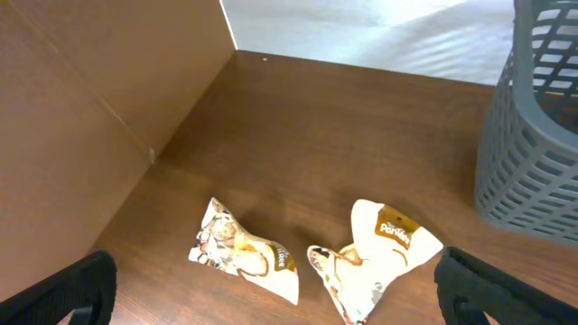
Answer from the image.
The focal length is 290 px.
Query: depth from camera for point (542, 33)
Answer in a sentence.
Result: Its depth is about 477 millimetres.
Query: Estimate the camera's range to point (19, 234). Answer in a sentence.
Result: It's about 473 millimetres away.
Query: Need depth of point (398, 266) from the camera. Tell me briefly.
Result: Looks like 453 millimetres.
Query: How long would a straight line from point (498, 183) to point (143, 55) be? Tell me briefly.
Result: roughly 672 millimetres
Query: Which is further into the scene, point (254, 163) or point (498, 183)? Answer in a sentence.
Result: The farther one is point (254, 163).
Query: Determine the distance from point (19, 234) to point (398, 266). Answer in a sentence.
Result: It's about 611 millimetres.
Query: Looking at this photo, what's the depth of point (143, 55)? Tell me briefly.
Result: Looks like 600 millimetres.
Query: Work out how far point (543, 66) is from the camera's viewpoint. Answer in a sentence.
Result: The depth is 525 millimetres.
